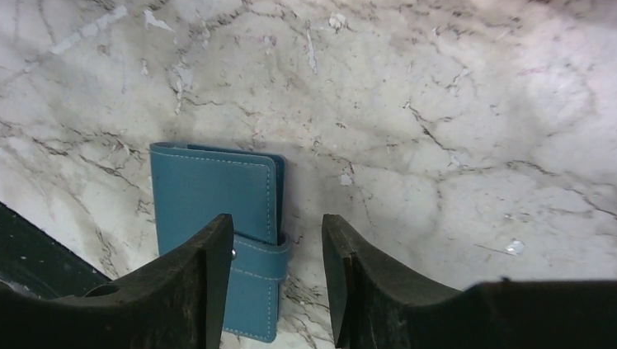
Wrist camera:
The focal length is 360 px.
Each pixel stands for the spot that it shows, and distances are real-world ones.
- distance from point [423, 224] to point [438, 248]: 0.014 metres
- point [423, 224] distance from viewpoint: 0.174 metres
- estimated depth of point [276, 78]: 0.175 metres
